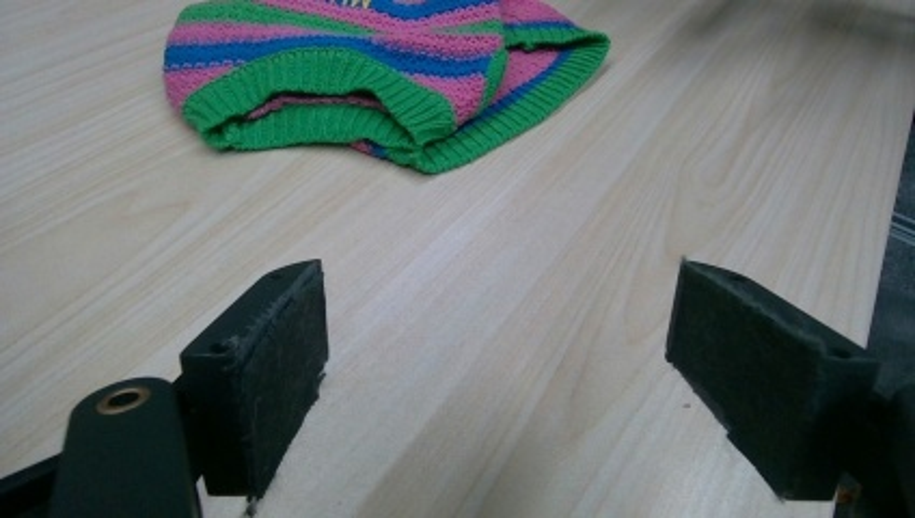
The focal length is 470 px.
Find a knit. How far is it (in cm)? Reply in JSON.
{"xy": [415, 80], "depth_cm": 21.1}
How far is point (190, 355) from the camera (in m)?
0.063
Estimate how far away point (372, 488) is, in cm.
12.9
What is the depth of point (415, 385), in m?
0.147
